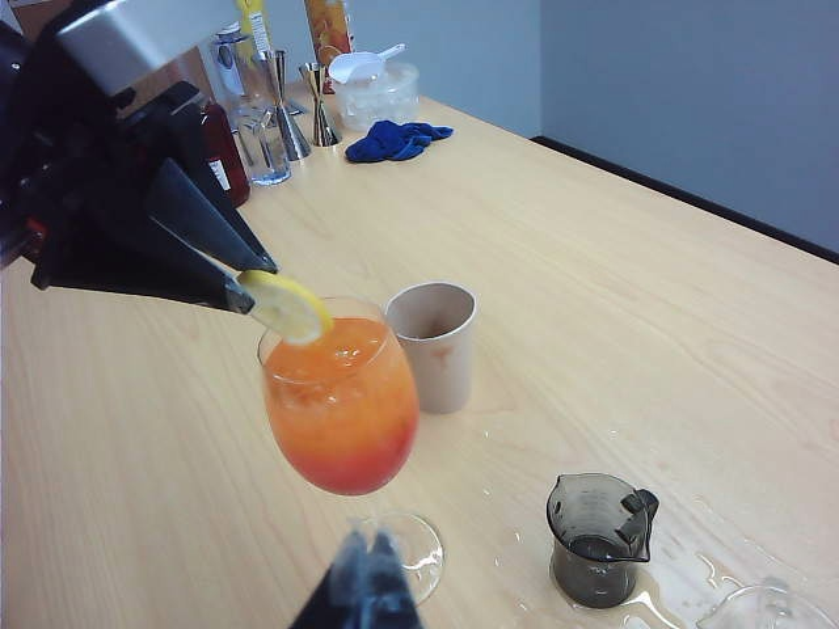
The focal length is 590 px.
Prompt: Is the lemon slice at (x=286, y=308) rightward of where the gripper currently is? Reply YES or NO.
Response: NO

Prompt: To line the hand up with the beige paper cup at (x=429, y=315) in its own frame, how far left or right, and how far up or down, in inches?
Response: right: 0.1in, down: 7.4in

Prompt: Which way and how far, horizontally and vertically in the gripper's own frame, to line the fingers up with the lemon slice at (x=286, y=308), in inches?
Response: left: 2.5in, down: 2.7in

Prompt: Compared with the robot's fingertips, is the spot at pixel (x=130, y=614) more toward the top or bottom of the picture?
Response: bottom

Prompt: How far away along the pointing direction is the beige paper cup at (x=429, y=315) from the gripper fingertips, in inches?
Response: 14.7in

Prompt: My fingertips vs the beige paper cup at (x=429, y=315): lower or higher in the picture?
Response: lower

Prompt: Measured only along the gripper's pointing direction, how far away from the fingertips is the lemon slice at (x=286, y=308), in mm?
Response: 187mm

